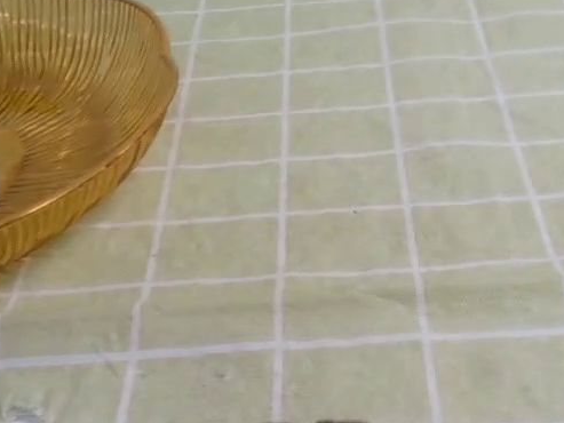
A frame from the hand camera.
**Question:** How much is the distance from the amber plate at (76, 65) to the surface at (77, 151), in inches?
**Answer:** 3 in

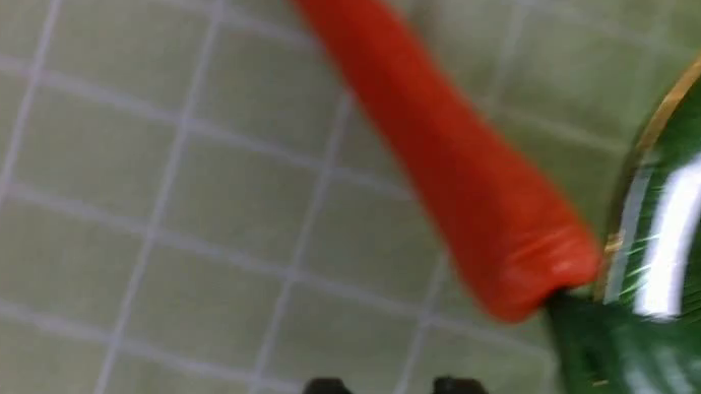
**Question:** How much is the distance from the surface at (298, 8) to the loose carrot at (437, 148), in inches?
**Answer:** 3 in

